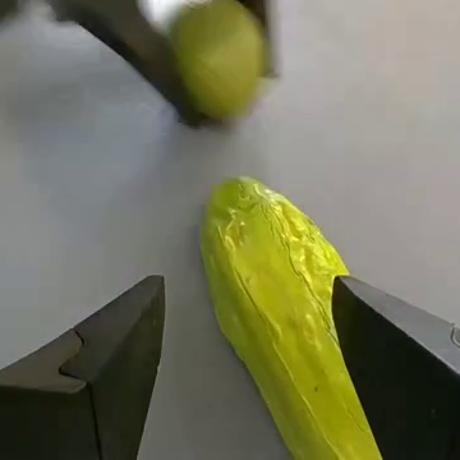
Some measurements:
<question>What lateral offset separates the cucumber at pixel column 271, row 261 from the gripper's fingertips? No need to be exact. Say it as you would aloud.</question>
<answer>right by five millimetres</answer>
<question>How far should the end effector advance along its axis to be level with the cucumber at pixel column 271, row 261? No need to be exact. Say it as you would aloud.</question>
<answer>thirty-one millimetres</answer>
